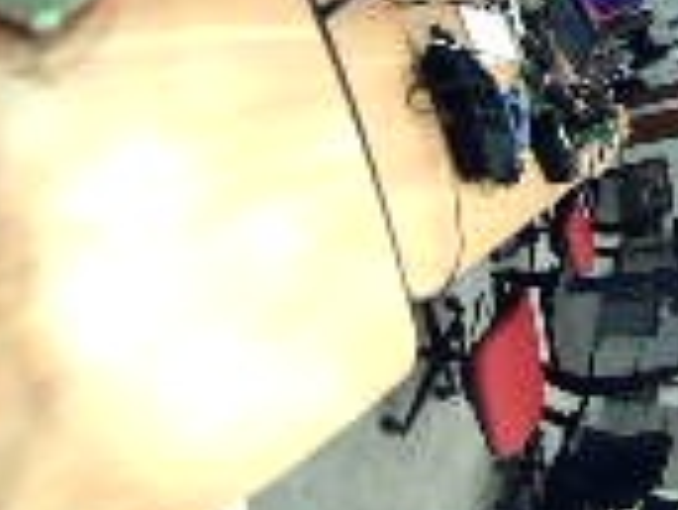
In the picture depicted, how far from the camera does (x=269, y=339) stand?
9.98 inches

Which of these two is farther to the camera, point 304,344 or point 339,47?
point 339,47

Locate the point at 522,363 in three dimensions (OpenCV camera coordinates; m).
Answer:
(0.597, 0.345, 1.131)

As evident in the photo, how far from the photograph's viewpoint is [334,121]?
311mm

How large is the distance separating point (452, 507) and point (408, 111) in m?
2.02

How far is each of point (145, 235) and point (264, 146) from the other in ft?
0.36

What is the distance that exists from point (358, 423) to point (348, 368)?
44.61 inches

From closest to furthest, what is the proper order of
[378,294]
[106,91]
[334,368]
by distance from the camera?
[106,91], [334,368], [378,294]

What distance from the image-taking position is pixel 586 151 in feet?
3.22

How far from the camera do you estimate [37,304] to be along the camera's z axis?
15.8 cm

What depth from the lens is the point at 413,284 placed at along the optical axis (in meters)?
0.43

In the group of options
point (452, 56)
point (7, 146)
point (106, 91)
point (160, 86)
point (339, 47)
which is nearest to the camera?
point (7, 146)

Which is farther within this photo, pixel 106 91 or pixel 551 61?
pixel 551 61

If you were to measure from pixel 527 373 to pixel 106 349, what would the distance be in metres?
1.28

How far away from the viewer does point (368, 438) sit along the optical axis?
133.4 centimetres

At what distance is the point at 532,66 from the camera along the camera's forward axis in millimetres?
829

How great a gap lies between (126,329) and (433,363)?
1.33 m

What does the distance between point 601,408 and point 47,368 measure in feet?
14.44

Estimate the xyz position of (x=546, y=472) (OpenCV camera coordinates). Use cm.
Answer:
(145.6, 144.8, 215.1)

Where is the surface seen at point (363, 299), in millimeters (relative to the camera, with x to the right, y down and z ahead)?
(21, 38, 317)

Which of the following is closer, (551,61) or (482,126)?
(482,126)

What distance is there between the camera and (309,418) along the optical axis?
0.891 ft

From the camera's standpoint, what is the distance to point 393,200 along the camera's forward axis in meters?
0.42
